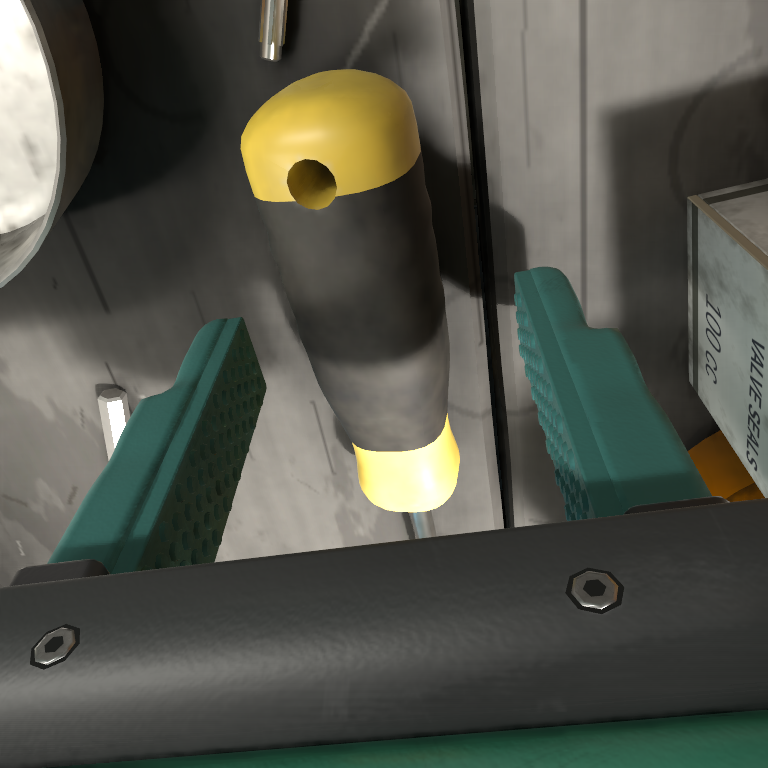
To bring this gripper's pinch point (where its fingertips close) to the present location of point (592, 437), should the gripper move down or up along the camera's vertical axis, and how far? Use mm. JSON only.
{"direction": "down", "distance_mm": 19}

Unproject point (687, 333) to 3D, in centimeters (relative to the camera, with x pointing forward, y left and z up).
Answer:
(16.7, -7.5, 1.3)

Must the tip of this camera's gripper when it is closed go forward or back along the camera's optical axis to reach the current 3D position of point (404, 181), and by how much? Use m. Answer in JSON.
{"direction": "back", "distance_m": 0.032}

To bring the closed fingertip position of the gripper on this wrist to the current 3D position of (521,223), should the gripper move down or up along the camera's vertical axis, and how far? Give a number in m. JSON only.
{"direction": "up", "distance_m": 0.025}

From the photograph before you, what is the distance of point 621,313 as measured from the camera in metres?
0.164

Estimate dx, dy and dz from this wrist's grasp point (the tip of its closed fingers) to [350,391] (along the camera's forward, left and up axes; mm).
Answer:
(-7, 7, -13)

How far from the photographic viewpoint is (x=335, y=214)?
11.9 centimetres

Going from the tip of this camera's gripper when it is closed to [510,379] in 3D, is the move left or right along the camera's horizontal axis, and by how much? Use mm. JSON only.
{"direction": "right", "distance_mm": 33}

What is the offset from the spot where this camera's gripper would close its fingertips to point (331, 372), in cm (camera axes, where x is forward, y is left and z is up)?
(-0.8, 1.1, -0.9)

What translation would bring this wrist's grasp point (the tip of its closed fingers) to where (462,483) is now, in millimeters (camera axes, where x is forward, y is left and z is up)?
(44, -23, -41)

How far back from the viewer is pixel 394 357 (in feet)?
0.452

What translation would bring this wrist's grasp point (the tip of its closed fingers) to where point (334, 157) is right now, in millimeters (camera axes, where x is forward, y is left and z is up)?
(-39, 8, 27)

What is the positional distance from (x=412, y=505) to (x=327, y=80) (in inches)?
3.90

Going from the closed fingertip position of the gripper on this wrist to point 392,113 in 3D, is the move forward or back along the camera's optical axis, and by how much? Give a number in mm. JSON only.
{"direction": "back", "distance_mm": 37}

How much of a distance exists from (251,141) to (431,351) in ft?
0.178

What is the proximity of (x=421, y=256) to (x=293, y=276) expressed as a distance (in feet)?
0.083

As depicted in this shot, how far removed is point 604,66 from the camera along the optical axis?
0.134 m

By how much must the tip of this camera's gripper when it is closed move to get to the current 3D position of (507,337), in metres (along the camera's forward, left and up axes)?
(0.017, -0.031, 0.000)

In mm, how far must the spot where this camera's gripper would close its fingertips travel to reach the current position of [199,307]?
48

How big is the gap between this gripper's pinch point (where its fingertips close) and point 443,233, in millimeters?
27
